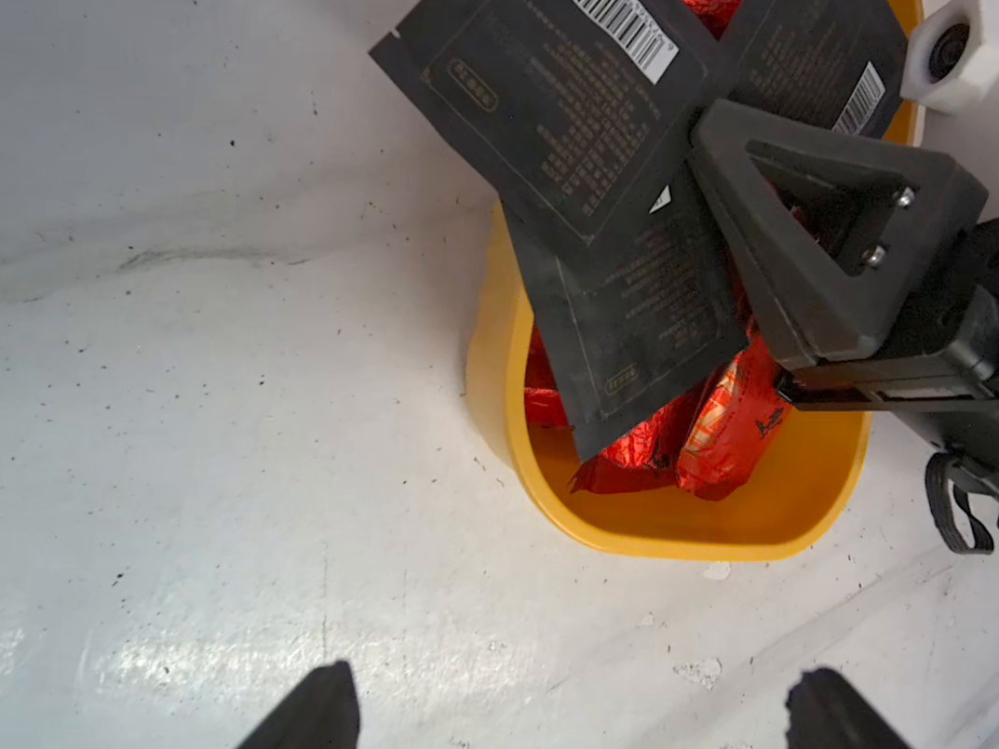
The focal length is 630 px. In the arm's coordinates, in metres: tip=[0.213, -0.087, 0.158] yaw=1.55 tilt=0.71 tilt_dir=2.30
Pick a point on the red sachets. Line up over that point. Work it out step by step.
Red sachets: pixel (720, 437)
Spot straight below the gripper: (361, 503)
Error right in the picture ≈ 0.120 m
Error up in the picture ≈ 0.017 m
Picture right, in the arm's axes = (cos(yaw), sin(yaw)) = (cos(1.55), sin(1.55)) = (0.021, 1.000)
Picture up, in the arm's axes = (-sin(yaw), cos(yaw)) = (-1.000, 0.021)
Move = error right * picture right + error up * picture up = 0.120 * (0.021, 1.000) + 0.017 * (-1.000, 0.021) = (-0.014, 0.120) m
New position = tip + move = (0.213, -0.087) + (-0.014, 0.120) = (0.199, 0.033) m
Length of the move = sqrt((-0.014)^2 + 0.120^2) = 0.121 m
Lined up to begin with (within 0.02 m)? 0.121 >= 0.02, so no
